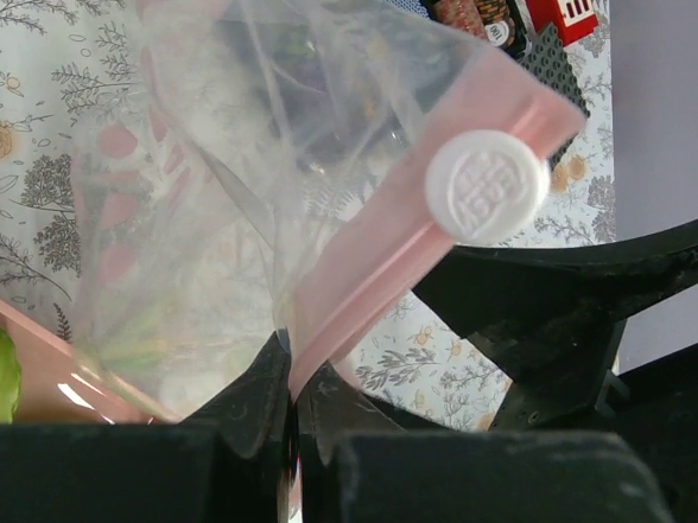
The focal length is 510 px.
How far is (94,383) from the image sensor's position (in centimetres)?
34.7

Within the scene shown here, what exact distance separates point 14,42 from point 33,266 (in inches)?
6.16

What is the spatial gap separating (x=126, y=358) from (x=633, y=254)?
0.330m

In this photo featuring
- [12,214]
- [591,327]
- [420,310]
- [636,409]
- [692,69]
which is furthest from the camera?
[692,69]

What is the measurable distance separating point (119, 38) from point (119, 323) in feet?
0.703

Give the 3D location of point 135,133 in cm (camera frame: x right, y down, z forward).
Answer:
(-16.2, -9.8, 37.7)

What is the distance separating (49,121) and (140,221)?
9.3 cm

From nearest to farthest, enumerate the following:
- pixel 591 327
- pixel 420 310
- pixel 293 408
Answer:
1. pixel 293 408
2. pixel 591 327
3. pixel 420 310

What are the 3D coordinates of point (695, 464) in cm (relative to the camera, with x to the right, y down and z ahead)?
(6.6, 3.9, 10.3)

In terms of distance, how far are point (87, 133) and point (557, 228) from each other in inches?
20.21

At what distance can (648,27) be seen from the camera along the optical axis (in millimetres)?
680

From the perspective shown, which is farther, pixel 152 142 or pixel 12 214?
pixel 152 142

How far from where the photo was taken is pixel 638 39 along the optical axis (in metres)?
0.691

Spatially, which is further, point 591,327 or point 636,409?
point 591,327

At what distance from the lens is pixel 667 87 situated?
663 mm

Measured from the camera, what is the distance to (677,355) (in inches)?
6.73

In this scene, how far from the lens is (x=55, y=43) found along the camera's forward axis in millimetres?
349

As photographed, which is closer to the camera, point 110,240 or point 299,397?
point 299,397

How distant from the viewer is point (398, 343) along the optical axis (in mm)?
502

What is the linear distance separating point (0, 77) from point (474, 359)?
49.1 centimetres

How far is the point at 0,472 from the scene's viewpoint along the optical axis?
0.030m

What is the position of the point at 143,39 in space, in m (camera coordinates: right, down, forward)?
(-0.158, -0.170, 0.380)

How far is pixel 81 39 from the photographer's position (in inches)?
14.10
